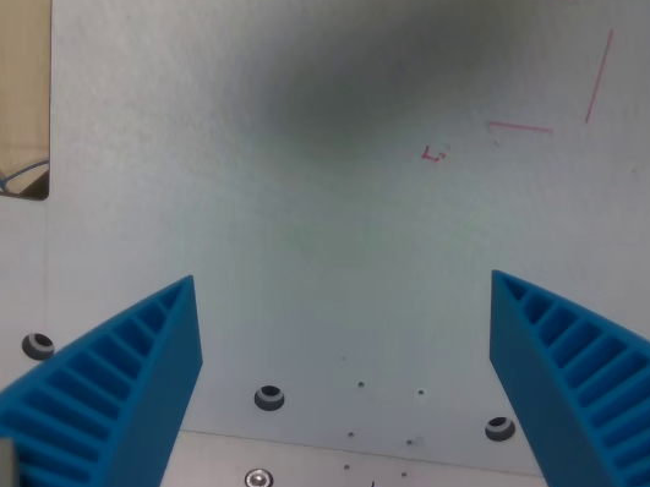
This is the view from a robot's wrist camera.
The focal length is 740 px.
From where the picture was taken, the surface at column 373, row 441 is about 46.2 centimetres away.
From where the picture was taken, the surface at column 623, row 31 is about 36.1 centimetres away.
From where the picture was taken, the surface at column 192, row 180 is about 39.2 centimetres away.
